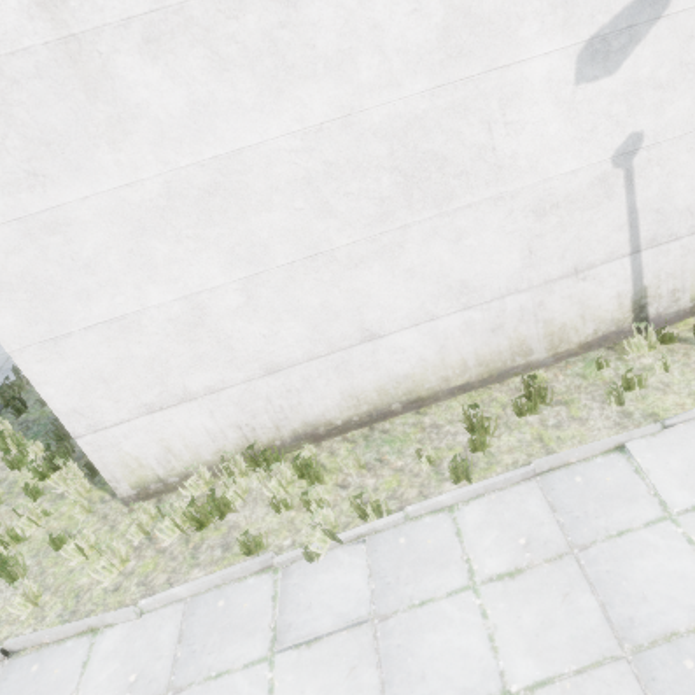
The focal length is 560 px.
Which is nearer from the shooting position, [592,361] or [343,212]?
[343,212]

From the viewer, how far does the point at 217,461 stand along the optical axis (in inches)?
313

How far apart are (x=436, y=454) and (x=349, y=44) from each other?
4698 millimetres

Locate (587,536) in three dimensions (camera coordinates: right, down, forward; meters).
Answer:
(2.34, 1.83, 5.29)

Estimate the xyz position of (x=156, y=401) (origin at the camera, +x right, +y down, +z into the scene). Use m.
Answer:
(-2.30, 0.65, 7.40)

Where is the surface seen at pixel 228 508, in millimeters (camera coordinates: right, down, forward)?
(-1417, 1974, 7368)

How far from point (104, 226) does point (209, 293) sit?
1249 mm

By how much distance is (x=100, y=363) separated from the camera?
279 inches

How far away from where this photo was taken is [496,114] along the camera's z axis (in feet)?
19.1

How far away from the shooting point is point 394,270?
6680 mm

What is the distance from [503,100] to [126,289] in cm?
465

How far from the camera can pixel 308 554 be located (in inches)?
249

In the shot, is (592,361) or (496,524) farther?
(592,361)

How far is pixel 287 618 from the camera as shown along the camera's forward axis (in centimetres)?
578

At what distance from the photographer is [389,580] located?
575 cm

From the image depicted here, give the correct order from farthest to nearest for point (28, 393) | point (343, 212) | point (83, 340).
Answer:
point (28, 393), point (83, 340), point (343, 212)

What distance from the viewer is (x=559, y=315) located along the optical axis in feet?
23.4

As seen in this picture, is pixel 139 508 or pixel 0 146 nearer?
pixel 0 146

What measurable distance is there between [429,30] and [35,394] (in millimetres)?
10663

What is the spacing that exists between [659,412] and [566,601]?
260 centimetres

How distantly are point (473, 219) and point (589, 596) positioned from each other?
4.08 m

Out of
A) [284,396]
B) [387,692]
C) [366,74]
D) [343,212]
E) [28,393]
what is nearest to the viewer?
[387,692]

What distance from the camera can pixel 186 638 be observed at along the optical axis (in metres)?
6.11
